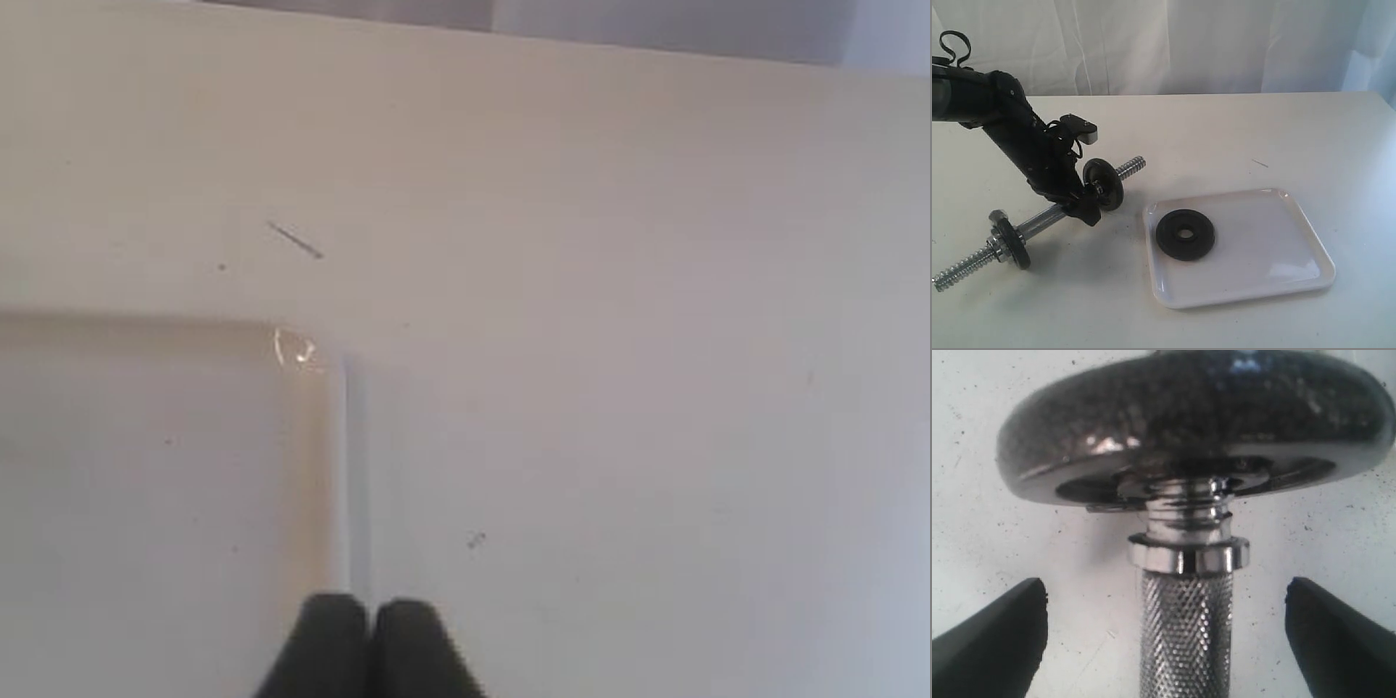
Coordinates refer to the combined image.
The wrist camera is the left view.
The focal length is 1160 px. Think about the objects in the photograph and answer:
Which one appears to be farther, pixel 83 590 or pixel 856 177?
pixel 856 177

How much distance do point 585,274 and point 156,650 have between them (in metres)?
0.244

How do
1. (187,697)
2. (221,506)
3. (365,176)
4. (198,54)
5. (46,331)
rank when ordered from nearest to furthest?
(187,697) < (221,506) < (46,331) < (365,176) < (198,54)

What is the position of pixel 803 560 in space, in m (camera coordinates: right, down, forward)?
(0.099, 0.062, 0.353)

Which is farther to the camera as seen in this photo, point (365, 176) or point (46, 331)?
point (365, 176)

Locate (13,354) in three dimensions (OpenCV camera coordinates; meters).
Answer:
(-0.158, 0.002, 0.396)

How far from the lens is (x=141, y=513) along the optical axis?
340 mm

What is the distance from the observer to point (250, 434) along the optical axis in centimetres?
37.2

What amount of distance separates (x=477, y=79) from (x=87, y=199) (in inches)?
9.13

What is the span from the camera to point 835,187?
0.563 metres

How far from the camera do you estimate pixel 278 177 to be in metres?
0.519

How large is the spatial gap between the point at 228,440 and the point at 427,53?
13.78 inches

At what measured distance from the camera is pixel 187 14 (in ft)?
2.198

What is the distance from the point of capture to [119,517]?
1.106 ft

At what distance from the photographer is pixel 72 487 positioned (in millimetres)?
346

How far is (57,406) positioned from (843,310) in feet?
0.987

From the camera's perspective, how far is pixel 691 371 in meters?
0.426
